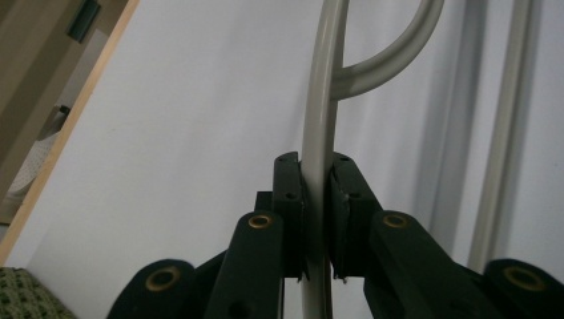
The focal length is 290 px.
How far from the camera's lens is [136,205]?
26.7 cm

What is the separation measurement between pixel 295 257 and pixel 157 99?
0.938ft

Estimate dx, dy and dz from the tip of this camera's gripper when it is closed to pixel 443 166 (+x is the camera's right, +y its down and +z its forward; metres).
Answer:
(0.077, -0.003, 0.041)

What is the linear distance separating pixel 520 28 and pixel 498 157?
77 millimetres

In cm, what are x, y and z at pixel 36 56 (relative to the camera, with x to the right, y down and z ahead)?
(-99.8, -41.7, 116.1)

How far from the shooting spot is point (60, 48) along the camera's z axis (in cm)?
123.0

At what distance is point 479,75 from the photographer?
0.530 ft

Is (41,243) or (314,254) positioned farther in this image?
(41,243)

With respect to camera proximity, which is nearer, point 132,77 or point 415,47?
point 415,47

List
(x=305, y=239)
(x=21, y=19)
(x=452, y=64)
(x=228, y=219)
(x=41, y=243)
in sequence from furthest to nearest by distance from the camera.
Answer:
(x=21, y=19)
(x=41, y=243)
(x=228, y=219)
(x=452, y=64)
(x=305, y=239)

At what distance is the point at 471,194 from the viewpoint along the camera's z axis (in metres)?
0.14

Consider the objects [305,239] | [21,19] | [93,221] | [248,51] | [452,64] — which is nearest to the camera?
[305,239]

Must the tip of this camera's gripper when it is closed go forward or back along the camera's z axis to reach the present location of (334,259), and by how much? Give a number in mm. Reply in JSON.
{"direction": "back", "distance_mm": 31}

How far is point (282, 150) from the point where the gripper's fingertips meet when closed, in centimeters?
9.7

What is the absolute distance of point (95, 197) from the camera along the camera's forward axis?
0.30m

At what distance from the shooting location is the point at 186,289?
0.175 feet

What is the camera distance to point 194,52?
1.009 ft

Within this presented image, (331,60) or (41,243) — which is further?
(41,243)

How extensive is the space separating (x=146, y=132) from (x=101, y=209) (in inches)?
3.55

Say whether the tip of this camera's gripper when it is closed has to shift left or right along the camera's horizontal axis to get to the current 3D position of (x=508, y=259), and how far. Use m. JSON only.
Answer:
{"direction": "right", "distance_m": 0.037}

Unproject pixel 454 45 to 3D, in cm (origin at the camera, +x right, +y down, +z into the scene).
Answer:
(10.4, -6.9, 17.4)

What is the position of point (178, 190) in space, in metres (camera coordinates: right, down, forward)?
(-0.088, 0.027, 0.246)

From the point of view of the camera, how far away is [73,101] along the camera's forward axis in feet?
6.21

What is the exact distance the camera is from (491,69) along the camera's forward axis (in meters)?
0.16

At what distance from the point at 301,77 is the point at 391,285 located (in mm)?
185

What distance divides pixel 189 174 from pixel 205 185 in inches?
0.90
